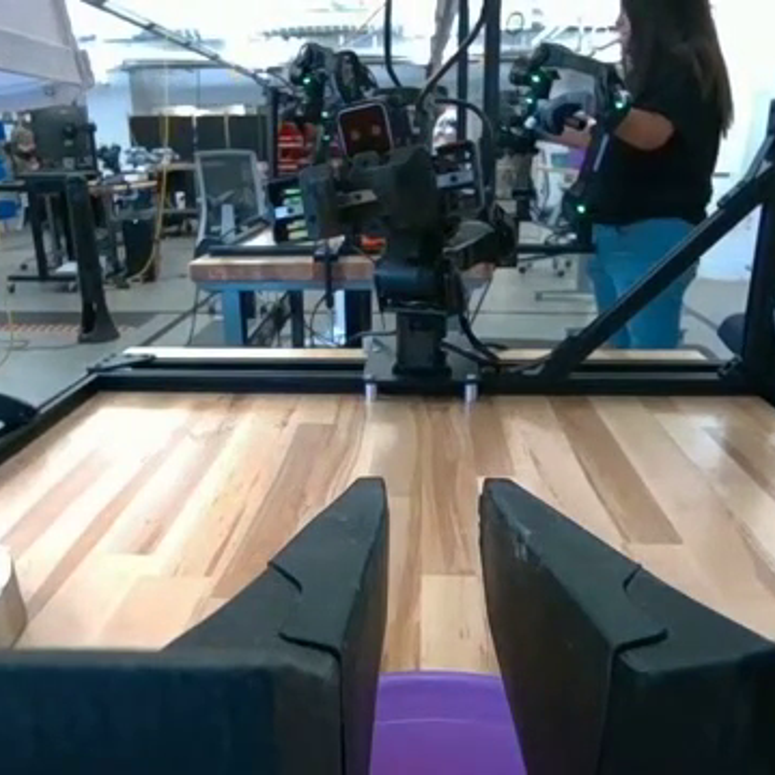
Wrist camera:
Fingertips to the purple cup seen at (442, 733): how far, in cm? Approximately 10 cm.
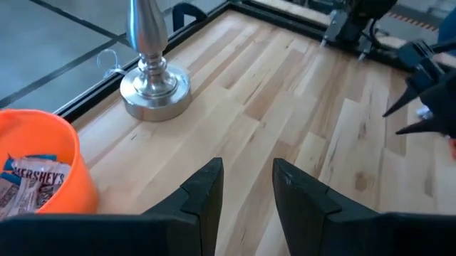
Fingertips to the orange cup seen at (37, 134): how far, in cm? Approximately 30 cm.
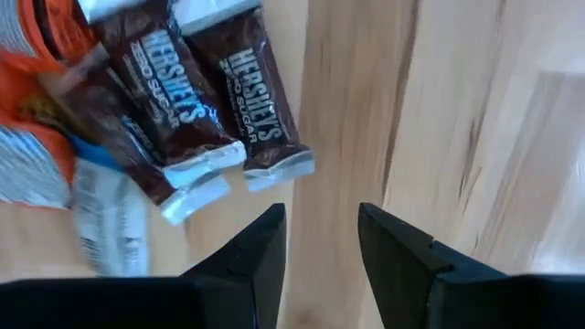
Fingertips to the dark brown candy seen at (230, 45): how far, in cm? Approximately 7 cm.
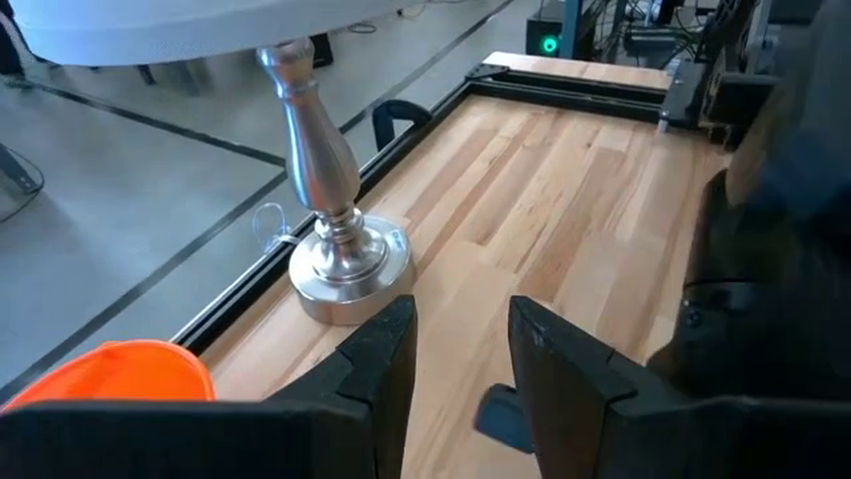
Fingertips to the orange cup seen at (140, 370): how far, in cm? Approximately 29 cm.
